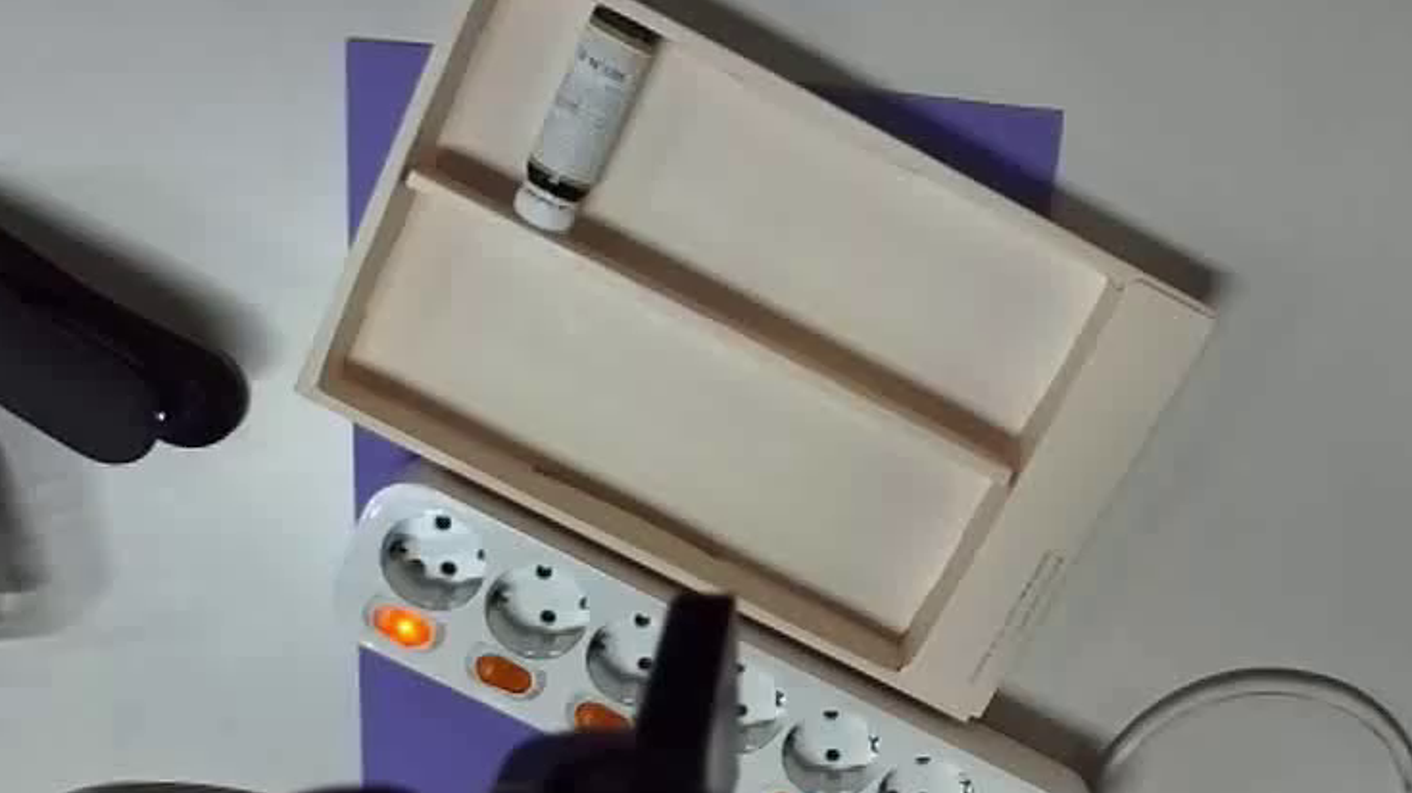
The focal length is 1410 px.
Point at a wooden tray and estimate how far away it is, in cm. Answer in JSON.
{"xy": [813, 379], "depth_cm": 52.1}
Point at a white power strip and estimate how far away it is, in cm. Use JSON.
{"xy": [488, 600], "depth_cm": 53.4}
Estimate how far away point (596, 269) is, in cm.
50.8
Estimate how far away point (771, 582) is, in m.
0.56
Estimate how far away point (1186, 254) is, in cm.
52.1
